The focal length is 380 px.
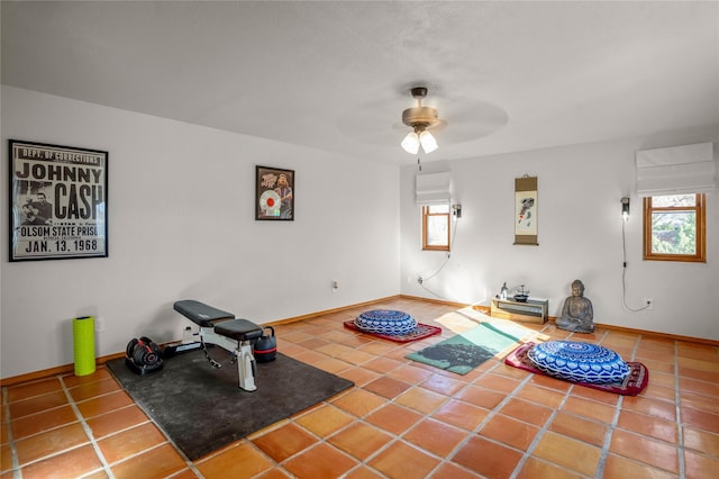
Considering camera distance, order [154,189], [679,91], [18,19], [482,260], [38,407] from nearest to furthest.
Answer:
[18,19] → [38,407] → [679,91] → [154,189] → [482,260]

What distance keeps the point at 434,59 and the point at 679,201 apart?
4.00 metres

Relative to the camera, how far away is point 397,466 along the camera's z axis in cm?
219

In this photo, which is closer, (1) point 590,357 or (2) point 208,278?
(1) point 590,357

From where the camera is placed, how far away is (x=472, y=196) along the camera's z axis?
635 centimetres

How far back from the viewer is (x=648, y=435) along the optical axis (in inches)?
98.1

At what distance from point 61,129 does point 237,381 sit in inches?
111

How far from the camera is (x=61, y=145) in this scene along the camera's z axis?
3.55 metres

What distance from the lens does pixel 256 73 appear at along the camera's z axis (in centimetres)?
305

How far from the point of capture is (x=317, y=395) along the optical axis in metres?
3.07

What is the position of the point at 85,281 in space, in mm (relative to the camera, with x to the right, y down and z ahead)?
(-2648, 408, 3719)

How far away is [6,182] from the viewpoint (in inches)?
129

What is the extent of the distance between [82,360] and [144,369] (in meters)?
0.58

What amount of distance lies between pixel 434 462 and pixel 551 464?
663mm

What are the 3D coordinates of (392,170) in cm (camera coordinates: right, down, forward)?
(62, -130, 720)

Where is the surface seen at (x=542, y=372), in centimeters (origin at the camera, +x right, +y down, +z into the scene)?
(168, 122, 353)

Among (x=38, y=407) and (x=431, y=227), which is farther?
(x=431, y=227)

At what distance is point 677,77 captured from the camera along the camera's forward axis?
3.08 meters

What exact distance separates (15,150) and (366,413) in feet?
12.1

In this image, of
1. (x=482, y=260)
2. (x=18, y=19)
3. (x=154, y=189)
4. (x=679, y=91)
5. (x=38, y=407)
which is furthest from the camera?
(x=482, y=260)

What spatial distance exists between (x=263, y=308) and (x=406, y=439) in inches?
124

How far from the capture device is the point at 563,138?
5.05m

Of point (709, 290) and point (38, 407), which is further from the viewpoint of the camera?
point (709, 290)
